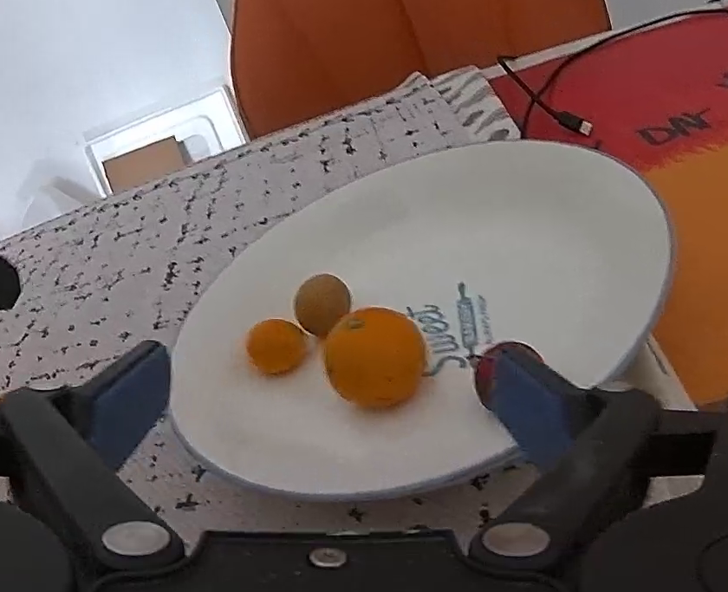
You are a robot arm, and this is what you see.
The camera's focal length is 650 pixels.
is the spot at pixel <115, 328> more distant from the lens than the spot at pixel <216, 165>
No.

Does the spot at pixel <709, 146> lie farther from the camera than the spot at pixel <596, 469>?
Yes.

How far is the spot at pixel <512, 329> from me, looking through this camera, in centimeters? Just the number.
25.1

How far back from the lens is the spot at pixel <36, 39>, in centimeters? Just the number.
156.8

depth from camera for the spot at pixel <307, 42>
(Unit: centimeters) Just the number.
73.4

